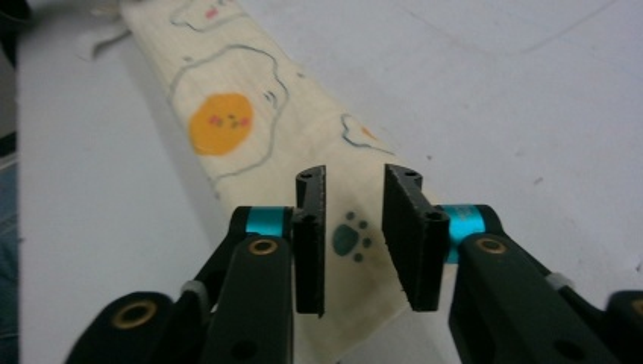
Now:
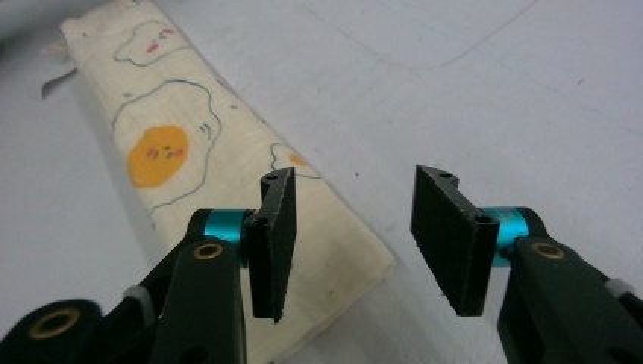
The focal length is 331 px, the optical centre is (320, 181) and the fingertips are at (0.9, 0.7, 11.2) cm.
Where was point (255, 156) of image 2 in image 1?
[325, 127]
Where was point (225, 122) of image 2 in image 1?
[291, 90]
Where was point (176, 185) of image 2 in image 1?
[242, 156]
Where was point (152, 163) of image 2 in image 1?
[216, 130]
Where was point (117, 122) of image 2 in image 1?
[178, 86]
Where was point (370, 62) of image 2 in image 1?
[442, 44]
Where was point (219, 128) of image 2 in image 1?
[285, 96]
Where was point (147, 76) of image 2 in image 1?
[208, 41]
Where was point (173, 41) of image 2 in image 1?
[232, 8]
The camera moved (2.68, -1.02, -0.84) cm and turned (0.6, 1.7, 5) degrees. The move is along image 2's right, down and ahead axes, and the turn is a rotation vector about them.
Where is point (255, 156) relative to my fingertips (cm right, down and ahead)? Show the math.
In image 1: (325, 127)
Lens distortion: small
Corrected for the turn = (325, 127) rotated by (-0.6, -1.7, -5) degrees = (311, 131)
Disparity in x = 311 - 255 = 56 px
Pixels from centre = 311 - 320 = -9 px
Depth = (focal length × move right - pixels from centre × move ahead) / disparity = (331 × 2.68 - (-9) × (-0.84)) / 56 = (887.08 - 7.56) / 56 = 879.52 / 56 = 15.7 cm
Right of the camera = (x - centre x) × depth / focal length = (255 - 320) × 15.7 / 331 = -3.1 cm
Down from the camera = (y - centre y) × depth / focal length = (156 - 181) × 15.7 / 331 = -1.2 cm
From the fingertips = (right, down, depth) - fingertips = (-3.1, -1.2, 15.7) - (0.9, 0.7, 11.2) = (-4.0, -1.9, 4.5) cm
Between the fingers? no
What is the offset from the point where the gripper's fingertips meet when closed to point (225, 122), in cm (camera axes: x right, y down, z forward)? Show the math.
In image 1: (291, 90)
Lens distortion: small
Corrected for the turn = (291, 90) rotated by (-0.6, -1.7, -5) degrees = (273, 97)
Disparity in x = 273 - 225 = 48 px
Pixels from centre = 273 - 320 = -47 px
Depth = (focal length × move right - pixels from centre × move ahead) / disparity = (331 × 2.68 - (-47) × (-0.84)) / 48 = (887.08 - 39.48) / 48 = 847.6 / 48 = 17.7 cm
Right of the camera = (x - centre x) × depth / focal length = (225 - 320) × 17.7 / 331 = -5.1 cm
Down from the camera = (y - centre y) × depth / focal length = (122 - 181) × 17.7 / 331 = -3.2 cm
From the fingertips = (right, down, depth) - fingertips = (-5.1, -3.2, 17.7) - (0.9, 0.7, 11.2) = (-6.0, -3.9, 6.5) cm
Between the fingers? no
